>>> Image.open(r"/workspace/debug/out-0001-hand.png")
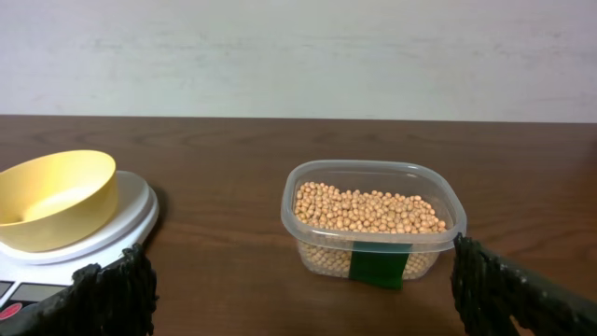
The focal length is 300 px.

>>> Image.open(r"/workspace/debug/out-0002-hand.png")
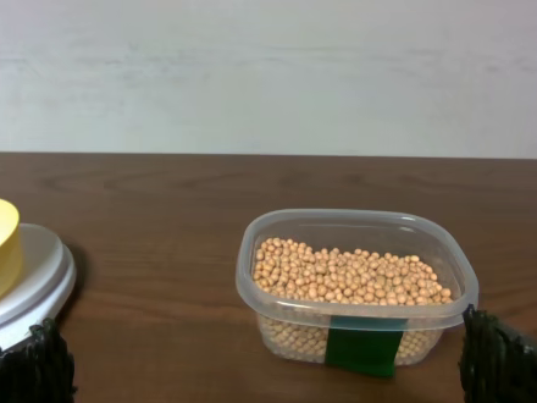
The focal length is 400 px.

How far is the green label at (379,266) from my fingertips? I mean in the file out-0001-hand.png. Approx. 18.9 cm
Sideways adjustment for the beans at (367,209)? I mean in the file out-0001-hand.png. 7.0 cm to the right
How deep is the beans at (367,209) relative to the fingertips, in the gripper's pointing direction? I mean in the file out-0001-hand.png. Approx. 18.1 cm
